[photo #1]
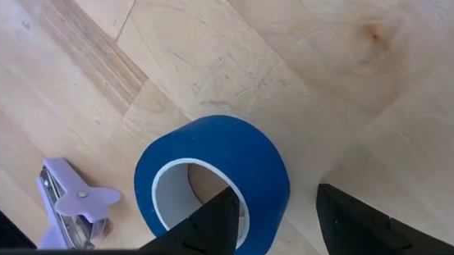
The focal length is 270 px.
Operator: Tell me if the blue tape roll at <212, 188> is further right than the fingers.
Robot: no
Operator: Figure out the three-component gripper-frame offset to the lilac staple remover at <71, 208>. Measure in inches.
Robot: 4.2 inches to the left; 0.9 inches down; 0.9 inches forward
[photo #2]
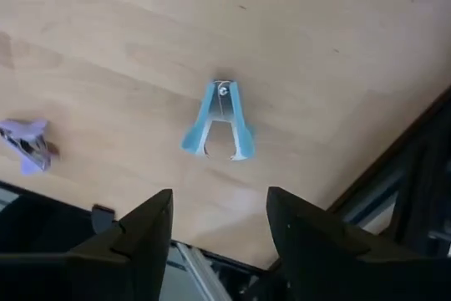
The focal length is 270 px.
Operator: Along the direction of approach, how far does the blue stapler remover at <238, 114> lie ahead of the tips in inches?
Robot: 3.1 inches
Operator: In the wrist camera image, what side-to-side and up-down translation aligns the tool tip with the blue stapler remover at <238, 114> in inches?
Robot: 0.7 inches to the right; 0.7 inches up
